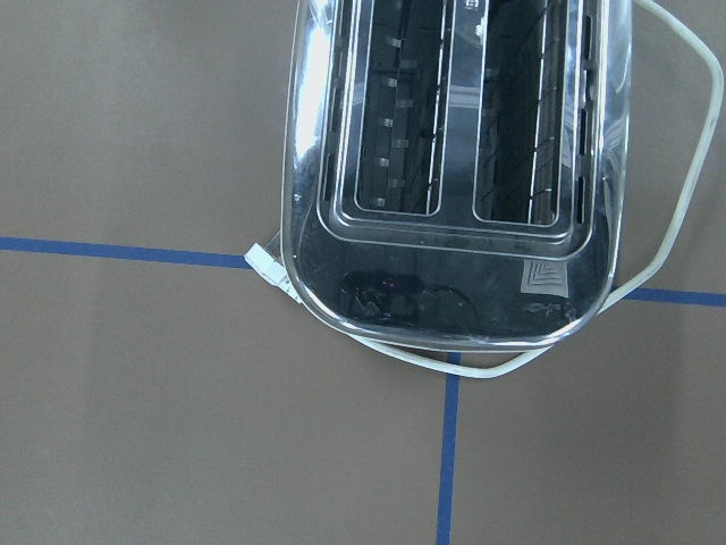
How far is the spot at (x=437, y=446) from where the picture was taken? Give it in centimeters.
41.3 centimeters
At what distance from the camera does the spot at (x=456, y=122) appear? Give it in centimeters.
25.2 centimeters
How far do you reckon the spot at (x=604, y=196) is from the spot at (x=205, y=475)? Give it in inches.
13.2 inches
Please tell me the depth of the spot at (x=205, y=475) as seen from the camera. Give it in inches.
15.9 inches
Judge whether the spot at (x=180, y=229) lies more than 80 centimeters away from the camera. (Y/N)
N
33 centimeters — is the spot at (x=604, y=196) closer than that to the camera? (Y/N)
Y
